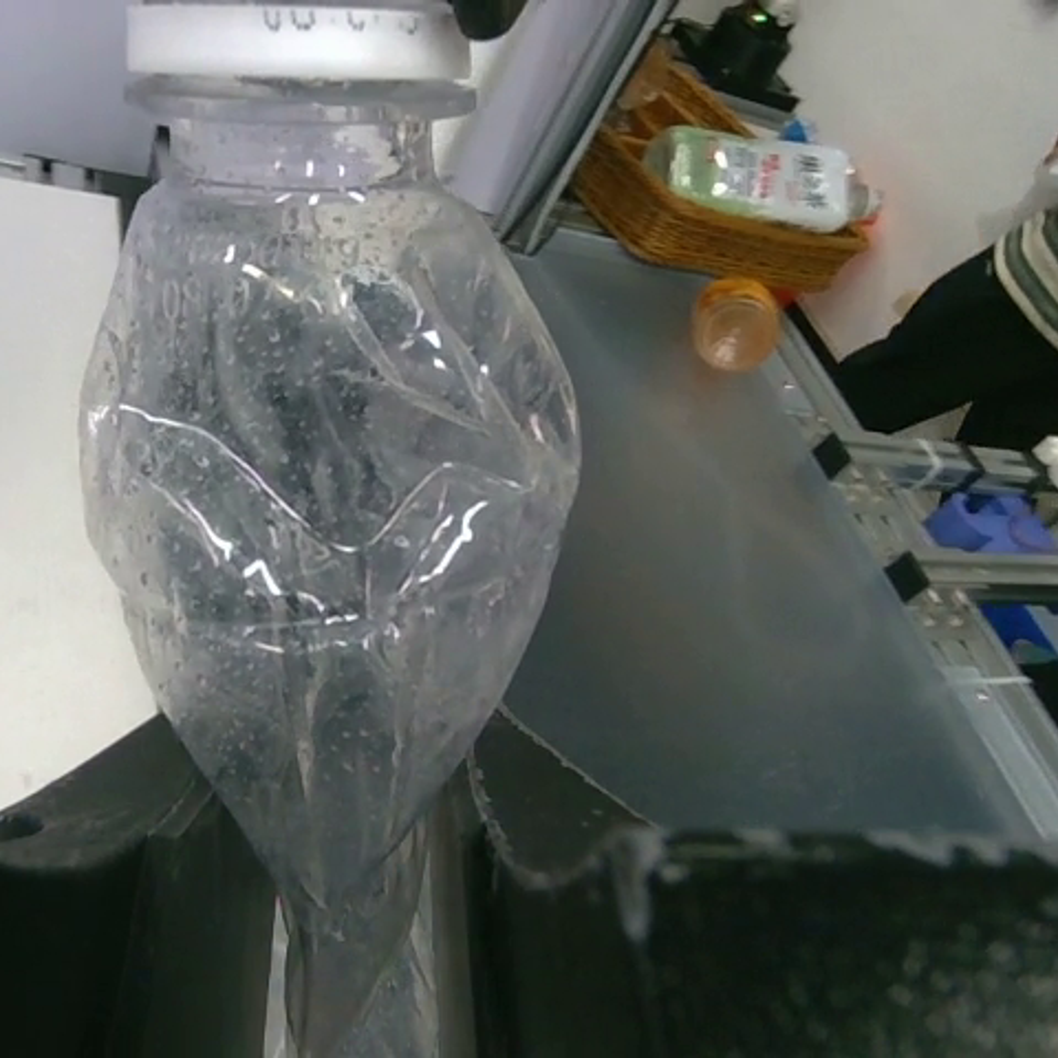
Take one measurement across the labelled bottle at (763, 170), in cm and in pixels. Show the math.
Real size ≈ 6.6 cm
Edges: (757, 214), (767, 142)
Size in the image = √((767 - 757)² + (214 - 142)²) = 73 px
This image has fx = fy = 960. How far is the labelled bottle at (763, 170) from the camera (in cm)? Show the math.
Depth = focal length × real size / size in the image = 960 × 6.6 / 73 = 86.8 cm
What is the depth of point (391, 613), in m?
0.082
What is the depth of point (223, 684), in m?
0.083
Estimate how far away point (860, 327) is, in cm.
244.0
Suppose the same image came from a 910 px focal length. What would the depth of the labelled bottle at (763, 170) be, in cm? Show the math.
Depth = focal length × real size / size in the image = 910 × 6.6 / 73 = 82.3 cm
